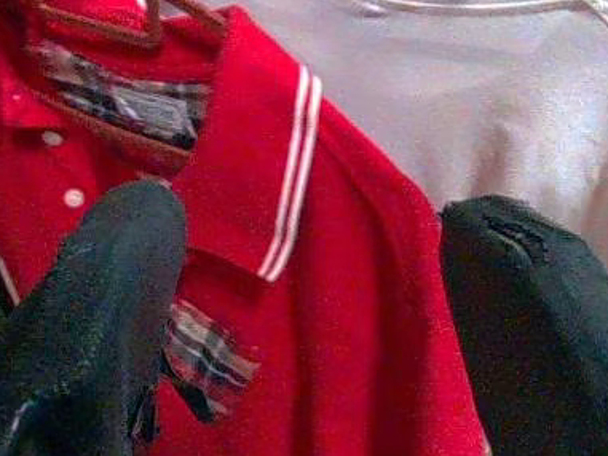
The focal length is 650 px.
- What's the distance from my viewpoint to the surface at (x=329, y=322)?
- 33.9 centimeters
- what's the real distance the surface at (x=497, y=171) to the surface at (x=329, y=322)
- 13.2 centimeters
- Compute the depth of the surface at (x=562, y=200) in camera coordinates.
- 37.2 centimeters
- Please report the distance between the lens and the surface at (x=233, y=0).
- 38.9 centimeters
